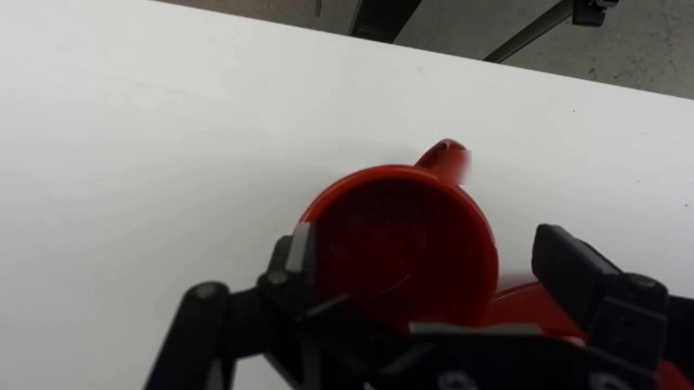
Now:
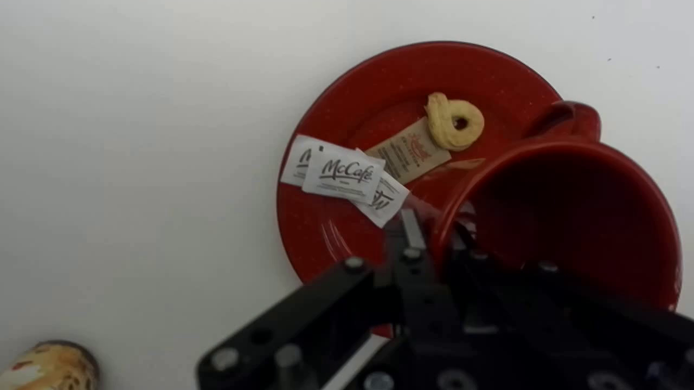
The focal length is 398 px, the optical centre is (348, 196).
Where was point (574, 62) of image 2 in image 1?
[671, 255]
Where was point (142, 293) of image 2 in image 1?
out of view
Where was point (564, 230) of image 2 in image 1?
moved
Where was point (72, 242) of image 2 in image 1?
out of view
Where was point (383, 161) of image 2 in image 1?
out of view
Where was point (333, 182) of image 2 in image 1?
out of view
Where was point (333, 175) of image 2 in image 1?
out of view
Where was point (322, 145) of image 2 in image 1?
out of view
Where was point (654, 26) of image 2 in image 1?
out of view
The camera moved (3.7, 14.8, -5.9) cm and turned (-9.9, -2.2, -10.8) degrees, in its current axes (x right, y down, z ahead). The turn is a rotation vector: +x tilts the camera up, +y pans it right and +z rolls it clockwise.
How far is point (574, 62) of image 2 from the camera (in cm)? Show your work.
In image 1: (671, 255)
Lens distortion: small
Corrected for the turn = (671, 255) rotated by (9.9, 2.2, 10.8) degrees = (678, 248)
Shift in y = 248 - 62 = 186 px
Pixels from centre = 248 - 196 = 52 px
Depth = (focal length * move down - pixels from centre * move ahead) / shift = (398 * 14.8 - 52 * (-5.9)) / 186 = (5890.4 - (-306.8)) / 186 = 6197.2 / 186 = 33.3 cm
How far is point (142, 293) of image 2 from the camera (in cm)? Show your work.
In image 1: out of view, so can't triangulate
Estimated depth: about 37.3 cm
